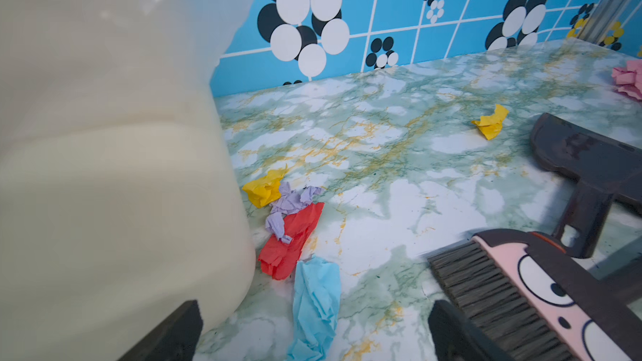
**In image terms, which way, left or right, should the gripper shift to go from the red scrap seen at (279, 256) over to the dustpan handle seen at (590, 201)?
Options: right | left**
right

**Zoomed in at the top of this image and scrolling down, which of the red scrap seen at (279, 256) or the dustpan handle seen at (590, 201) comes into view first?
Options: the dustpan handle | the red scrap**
the dustpan handle

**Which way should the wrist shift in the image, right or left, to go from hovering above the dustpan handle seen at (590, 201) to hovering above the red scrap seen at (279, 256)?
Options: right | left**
left

